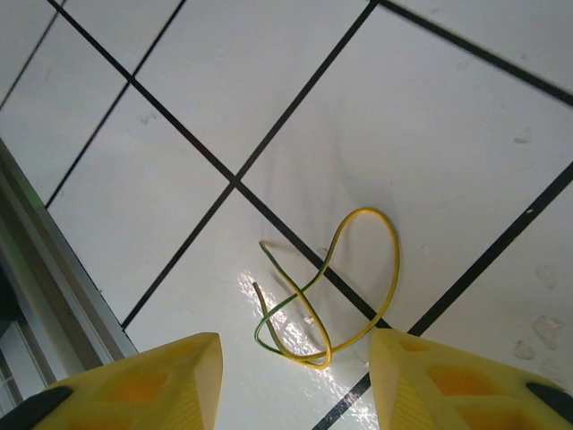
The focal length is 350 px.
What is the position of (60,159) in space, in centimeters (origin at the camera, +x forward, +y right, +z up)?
(22.2, -14.3, 3.8)

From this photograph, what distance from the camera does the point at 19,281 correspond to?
0.730 feet

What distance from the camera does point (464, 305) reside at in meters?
0.122

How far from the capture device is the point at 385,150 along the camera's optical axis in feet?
0.458

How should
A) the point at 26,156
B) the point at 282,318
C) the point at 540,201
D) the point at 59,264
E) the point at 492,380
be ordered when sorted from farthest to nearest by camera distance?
the point at 26,156 > the point at 59,264 > the point at 282,318 > the point at 540,201 > the point at 492,380

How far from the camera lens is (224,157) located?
171 mm

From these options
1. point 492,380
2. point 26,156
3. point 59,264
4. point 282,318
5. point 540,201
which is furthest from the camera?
point 26,156

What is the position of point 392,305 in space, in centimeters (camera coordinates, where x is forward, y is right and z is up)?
(13.1, 4.0, -3.2)

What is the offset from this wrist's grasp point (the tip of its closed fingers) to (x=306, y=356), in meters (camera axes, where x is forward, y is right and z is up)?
(0.047, 0.006, -0.020)

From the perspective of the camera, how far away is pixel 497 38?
128 millimetres

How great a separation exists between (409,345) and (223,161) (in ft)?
0.400

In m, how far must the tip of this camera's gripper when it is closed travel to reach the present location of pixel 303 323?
0.051

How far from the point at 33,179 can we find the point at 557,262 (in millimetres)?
282

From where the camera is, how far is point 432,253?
0.420 ft

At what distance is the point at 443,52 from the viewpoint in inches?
5.34

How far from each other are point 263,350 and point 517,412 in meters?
0.106

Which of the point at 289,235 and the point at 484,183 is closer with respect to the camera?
the point at 484,183

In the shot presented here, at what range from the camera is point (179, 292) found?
171 mm

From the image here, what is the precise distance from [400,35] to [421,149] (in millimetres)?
49

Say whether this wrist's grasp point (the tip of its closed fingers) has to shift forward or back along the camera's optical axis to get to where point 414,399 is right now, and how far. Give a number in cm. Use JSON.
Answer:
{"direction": "back", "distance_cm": 3.1}

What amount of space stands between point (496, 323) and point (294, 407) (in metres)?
0.082

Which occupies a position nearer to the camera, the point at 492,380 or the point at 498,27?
the point at 492,380

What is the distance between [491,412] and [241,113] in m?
0.150

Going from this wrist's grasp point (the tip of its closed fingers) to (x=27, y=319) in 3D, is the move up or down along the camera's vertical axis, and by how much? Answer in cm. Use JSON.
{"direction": "down", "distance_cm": 2.7}

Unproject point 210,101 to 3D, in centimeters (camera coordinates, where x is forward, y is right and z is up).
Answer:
(17.9, -3.8, 5.9)

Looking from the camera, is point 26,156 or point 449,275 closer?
point 449,275

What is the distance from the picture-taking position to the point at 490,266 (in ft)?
0.394
